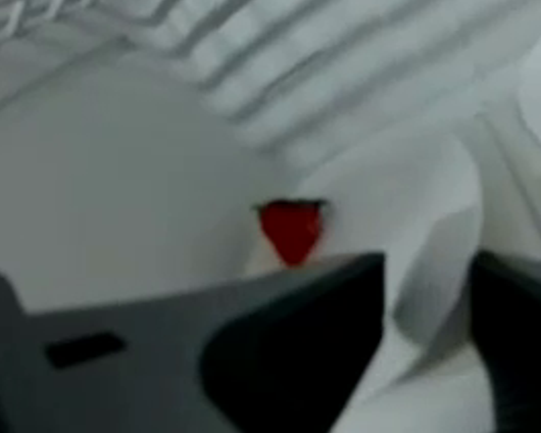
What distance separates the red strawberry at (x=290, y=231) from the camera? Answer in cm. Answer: around 18.1 cm
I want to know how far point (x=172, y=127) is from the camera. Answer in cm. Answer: around 21.8 cm
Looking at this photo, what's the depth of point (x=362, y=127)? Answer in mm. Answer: around 216 mm
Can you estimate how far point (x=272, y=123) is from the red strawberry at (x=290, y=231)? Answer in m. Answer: around 0.098 m
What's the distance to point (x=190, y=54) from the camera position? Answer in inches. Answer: around 8.6 in
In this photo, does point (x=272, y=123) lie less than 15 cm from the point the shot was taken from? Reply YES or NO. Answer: NO
